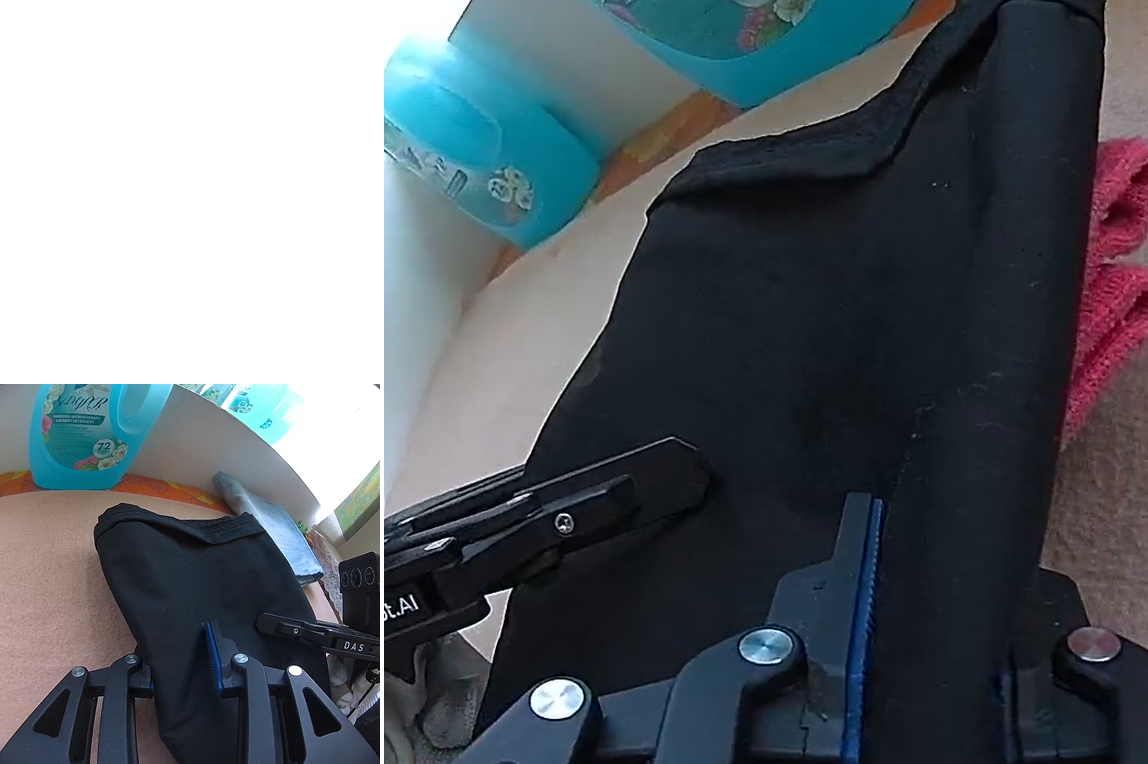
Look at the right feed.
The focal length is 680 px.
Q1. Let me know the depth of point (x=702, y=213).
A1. 0.195 meters.

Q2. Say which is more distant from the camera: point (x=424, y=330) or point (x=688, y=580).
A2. Point (x=424, y=330).

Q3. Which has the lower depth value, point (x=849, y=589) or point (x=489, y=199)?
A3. Point (x=849, y=589).

